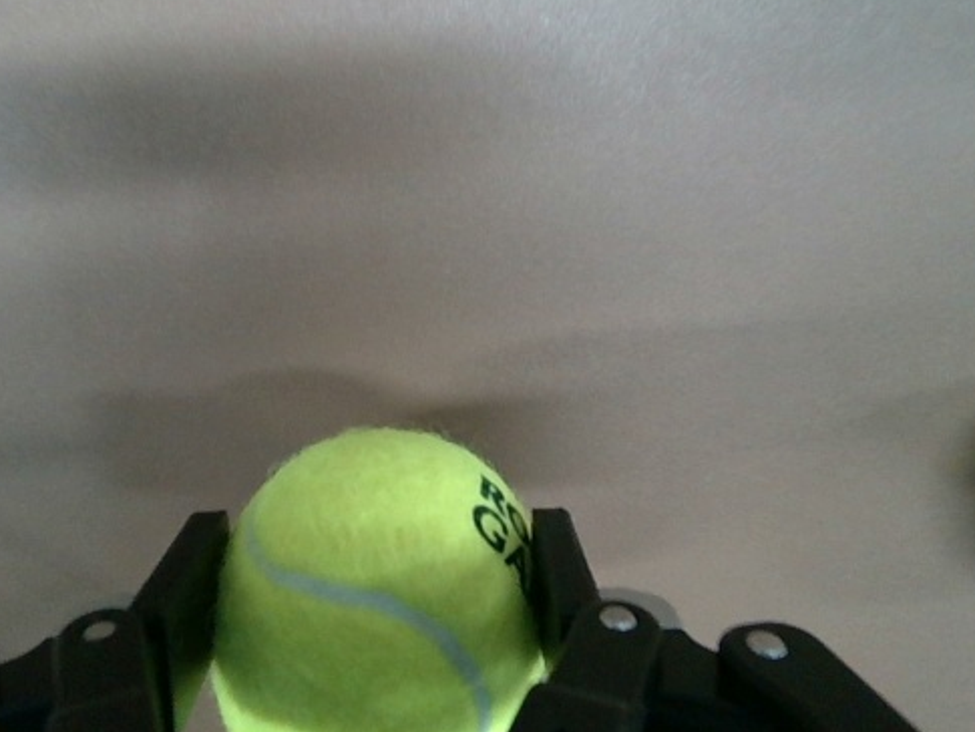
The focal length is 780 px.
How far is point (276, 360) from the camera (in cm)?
19.6
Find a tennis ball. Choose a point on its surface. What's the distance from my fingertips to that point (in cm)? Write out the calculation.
Where the fingertips would meet: at (379, 543), depth ≈ 16.4 cm
Tennis ball: at (374, 618), depth ≈ 12.0 cm
Forward = object depth − fingertip depth = 12.0 − 16.4 = -4.4 cm
Right of the fingertips ≈ 0.2 cm
Down from the fingertips ≈ -0.4 cm
Total distance = √(forward² + right² + down²) = √((-4.4)² + 0.2² + (-0.4)²) = 4.4 cm
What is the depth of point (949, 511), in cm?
21.1
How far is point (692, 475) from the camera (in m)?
0.207
